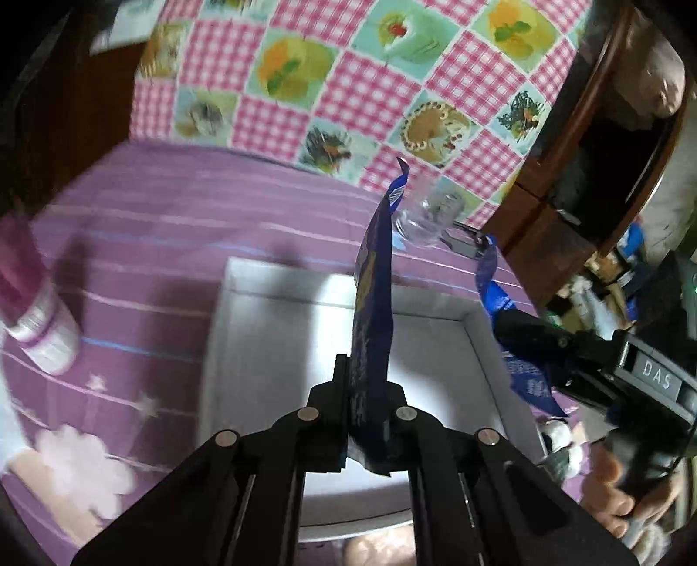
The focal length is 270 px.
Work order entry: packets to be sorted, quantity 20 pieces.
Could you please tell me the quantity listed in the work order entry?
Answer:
The quantity listed is 20 pieces.
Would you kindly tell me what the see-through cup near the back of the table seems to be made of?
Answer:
Clear glass or plastic
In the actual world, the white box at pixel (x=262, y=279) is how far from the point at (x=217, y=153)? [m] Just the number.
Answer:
0.332
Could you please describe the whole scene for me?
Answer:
Black gripper fingers hold an upright dark blue packet over a shallow white box on a table with a purple striped cover. A second black device marked "DAS" is on the right, with a hand holding it and another blue packet in front of it. A pink checked cloth with food pictures hangs behind the table, beside a dark wooden cabinet.
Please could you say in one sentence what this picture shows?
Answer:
It shows a black gripper holding a blue packet above a shallow white box on a table, with a second hand-held device on the right.
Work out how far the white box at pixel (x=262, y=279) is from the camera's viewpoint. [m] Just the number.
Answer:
0.218
